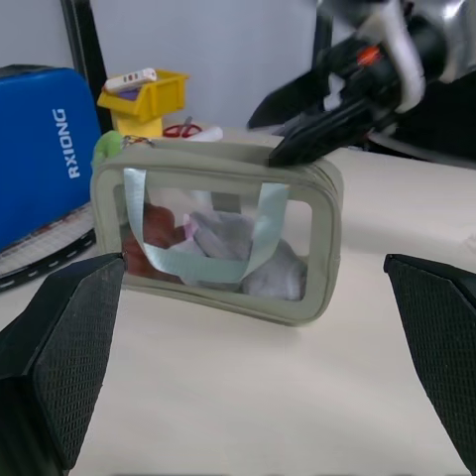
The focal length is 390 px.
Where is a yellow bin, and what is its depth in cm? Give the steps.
Location: (160, 98)
Endpoints: (99, 97), (184, 106)
Size in pixels = √((184 − 99)² + (106 − 97)²) = 85 px
Real size ≈ 18.4 cm
Distance = focal length × real size / size in pixels = 390 × 18.4 / 85 = 84.4 cm
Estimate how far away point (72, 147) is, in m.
0.532
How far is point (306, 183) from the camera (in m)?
0.318
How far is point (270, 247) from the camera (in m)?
0.352
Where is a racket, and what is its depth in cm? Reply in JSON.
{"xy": [57, 243], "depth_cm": 50.7}
